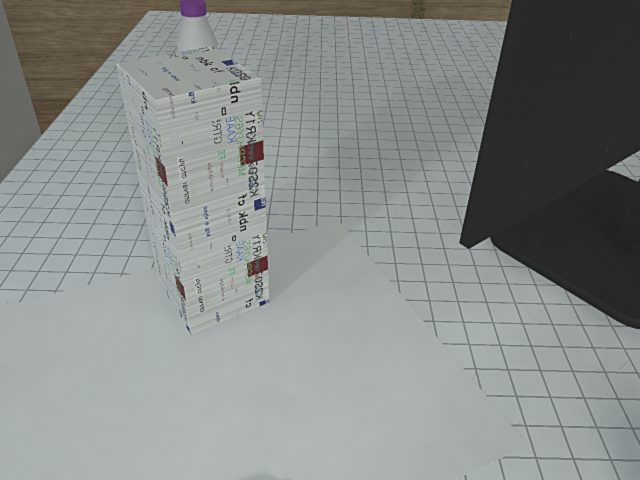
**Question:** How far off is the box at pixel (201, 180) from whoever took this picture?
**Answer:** Roughly 38.2 centimetres

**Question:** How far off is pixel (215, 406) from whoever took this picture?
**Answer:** Roughly 40.2 centimetres

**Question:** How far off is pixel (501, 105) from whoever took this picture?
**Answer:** Roughly 30.3 centimetres

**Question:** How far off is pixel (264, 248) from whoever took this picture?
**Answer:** Roughly 44.8 centimetres

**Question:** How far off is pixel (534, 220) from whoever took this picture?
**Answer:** Roughly 57.7 centimetres

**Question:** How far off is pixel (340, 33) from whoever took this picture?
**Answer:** Roughly 106.2 centimetres

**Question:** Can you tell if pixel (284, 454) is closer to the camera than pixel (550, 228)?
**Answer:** Yes

